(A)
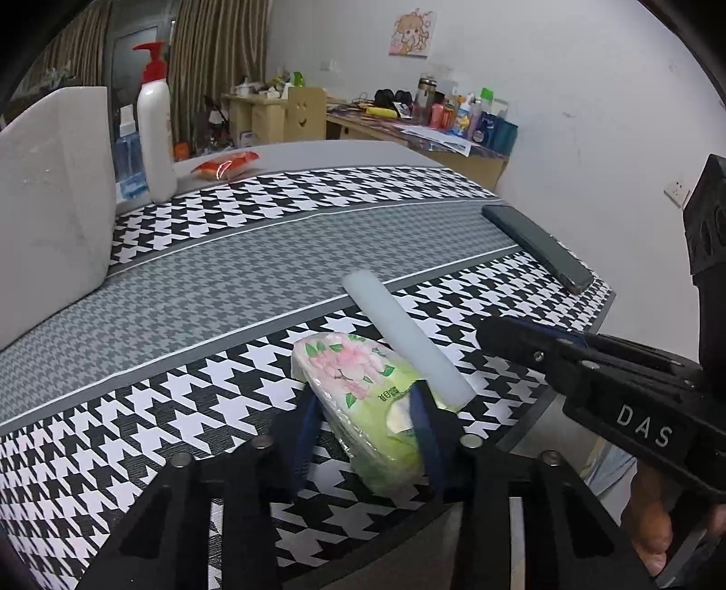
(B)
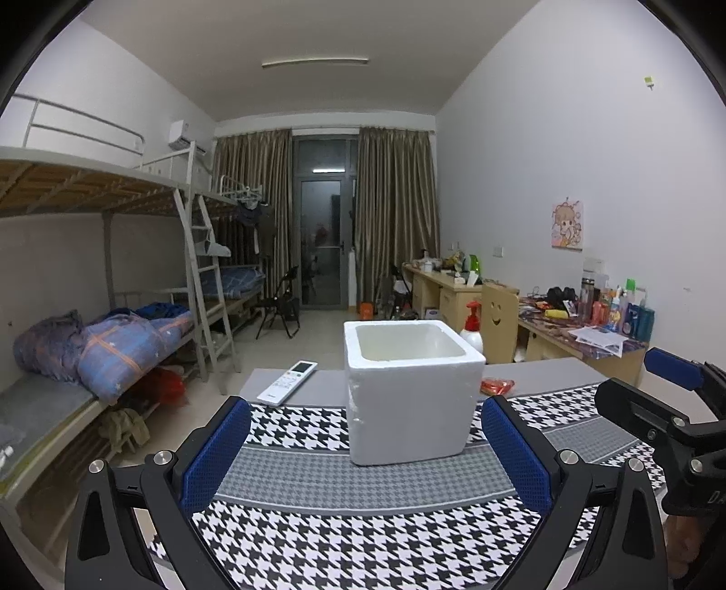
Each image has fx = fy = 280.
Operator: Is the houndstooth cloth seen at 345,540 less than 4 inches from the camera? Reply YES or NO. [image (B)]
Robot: NO.
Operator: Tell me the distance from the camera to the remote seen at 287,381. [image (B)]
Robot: 21.8 inches from the camera.
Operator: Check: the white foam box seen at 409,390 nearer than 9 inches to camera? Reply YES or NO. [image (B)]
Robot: NO.
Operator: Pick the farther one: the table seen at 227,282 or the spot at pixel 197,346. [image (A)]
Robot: The table seen at 227,282, I'd say.
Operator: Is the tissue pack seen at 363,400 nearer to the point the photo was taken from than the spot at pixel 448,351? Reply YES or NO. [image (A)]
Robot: YES.
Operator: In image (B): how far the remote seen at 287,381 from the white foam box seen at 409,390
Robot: Straight line: 12.4 inches.
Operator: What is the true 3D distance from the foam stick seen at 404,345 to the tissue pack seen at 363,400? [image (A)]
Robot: Just about 2.0 inches.
